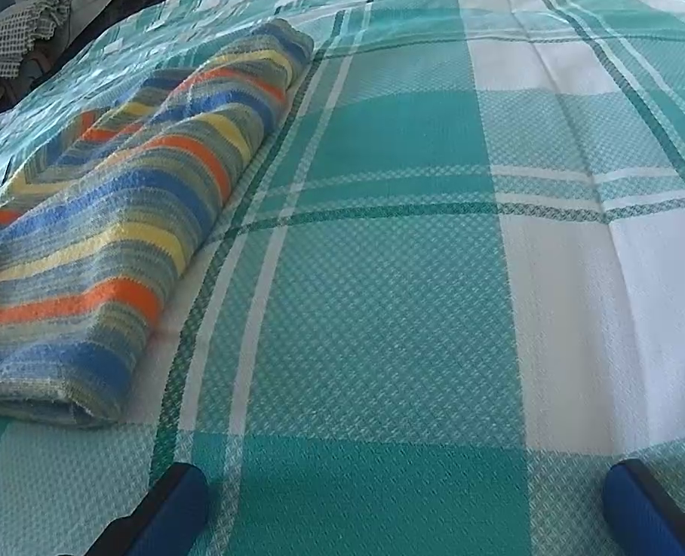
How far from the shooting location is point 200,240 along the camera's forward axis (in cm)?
15.7

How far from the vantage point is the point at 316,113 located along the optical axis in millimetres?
208

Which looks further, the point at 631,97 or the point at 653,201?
the point at 631,97

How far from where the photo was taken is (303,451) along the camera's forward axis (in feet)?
0.31

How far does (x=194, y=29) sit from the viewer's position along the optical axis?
0.74 meters

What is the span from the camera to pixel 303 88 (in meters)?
0.23

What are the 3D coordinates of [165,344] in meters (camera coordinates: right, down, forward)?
(-0.053, 0.018, 0.130)

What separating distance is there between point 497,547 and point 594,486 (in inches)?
0.90

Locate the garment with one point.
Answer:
[118, 220]

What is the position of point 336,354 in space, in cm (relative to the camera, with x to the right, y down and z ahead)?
(-0.1, 1.8, 11.1)

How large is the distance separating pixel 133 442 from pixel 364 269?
0.08 m

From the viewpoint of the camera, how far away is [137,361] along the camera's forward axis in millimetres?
125

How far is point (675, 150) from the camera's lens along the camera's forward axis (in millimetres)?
134

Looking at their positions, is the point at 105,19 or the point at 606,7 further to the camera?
the point at 105,19

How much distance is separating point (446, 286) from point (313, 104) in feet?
0.45

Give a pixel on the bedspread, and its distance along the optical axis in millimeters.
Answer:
[547,191], 134 millimeters

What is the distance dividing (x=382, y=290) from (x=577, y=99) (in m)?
0.13

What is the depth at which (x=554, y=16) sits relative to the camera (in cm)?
25.7

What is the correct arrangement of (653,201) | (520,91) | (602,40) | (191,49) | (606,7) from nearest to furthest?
(653,201)
(520,91)
(602,40)
(606,7)
(191,49)
